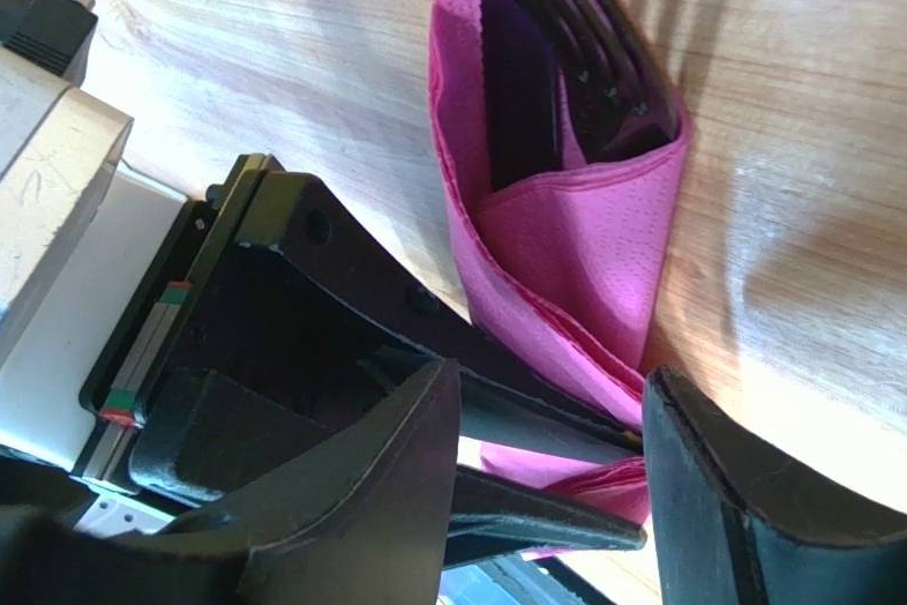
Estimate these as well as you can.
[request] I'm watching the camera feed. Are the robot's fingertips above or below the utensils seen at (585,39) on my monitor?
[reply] The robot's fingertips appear below the utensils seen at (585,39) in the photo.
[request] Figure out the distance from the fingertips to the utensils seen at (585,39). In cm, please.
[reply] 6.5 centimetres in a straight line.
